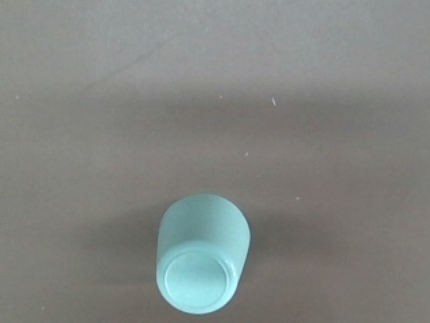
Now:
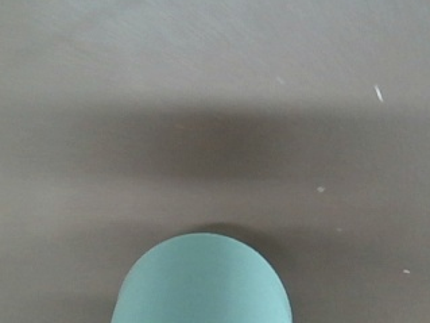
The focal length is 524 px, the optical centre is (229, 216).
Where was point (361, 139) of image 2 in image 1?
[267, 126]
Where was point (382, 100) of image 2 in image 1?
[276, 105]
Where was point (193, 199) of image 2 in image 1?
[180, 161]
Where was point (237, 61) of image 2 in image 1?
[199, 88]
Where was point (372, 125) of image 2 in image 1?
[272, 118]
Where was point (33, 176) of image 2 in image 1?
[94, 152]
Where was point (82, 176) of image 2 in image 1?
[121, 151]
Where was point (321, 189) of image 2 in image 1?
[248, 154]
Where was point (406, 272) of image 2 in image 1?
[298, 198]
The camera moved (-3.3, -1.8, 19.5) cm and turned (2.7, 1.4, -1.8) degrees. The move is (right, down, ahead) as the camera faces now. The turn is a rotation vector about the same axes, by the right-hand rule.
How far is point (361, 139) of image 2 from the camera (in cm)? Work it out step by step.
Same point in image 1: (267, 126)
Lens distortion: small
Without the rotation = (267, 126) rotated by (-2.7, -1.4, 1.8) degrees = (256, 152)
Shift in x = 256 - 361 = -105 px
Pixels from centre = 256 - 229 = 27 px
Depth = (focal length * move right - pixels from centre * move ahead) / shift = (524 * (-3.3) - 27 * 19.5) / (-105) = (-1729.2 - 526.5) / (-105) = -2255.7 / (-105) = 21.5 cm
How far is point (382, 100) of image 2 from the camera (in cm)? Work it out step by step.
Same point in image 1: (276, 105)
Lens distortion: small
Without the rotation = (276, 105) rotated by (-2.7, -1.4, 1.8) degrees = (266, 132)
Shift in x = 266 - 382 = -116 px
Pixels from centre = 266 - 229 = 37 px
Depth = (focal length * move right - pixels from centre * move ahead) / shift = (524 * (-3.3) - 37 * 19.5) / (-116) = (-1729.2 - 721.5) / (-116) = -2450.7 / (-116) = 21.1 cm
